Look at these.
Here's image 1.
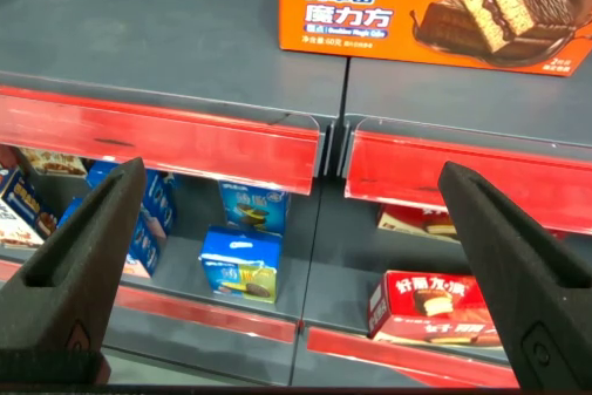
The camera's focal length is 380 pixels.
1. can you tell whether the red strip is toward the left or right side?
Left.
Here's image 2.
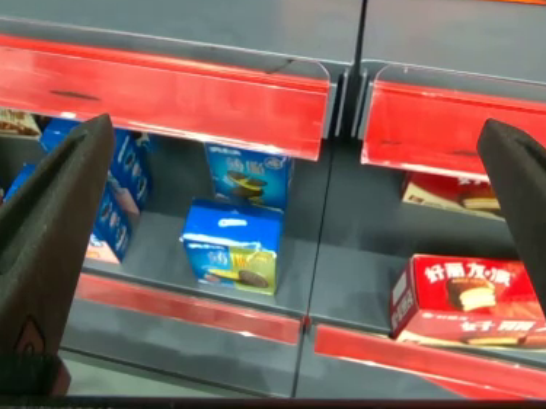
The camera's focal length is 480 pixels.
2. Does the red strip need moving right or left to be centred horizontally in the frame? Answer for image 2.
Right.
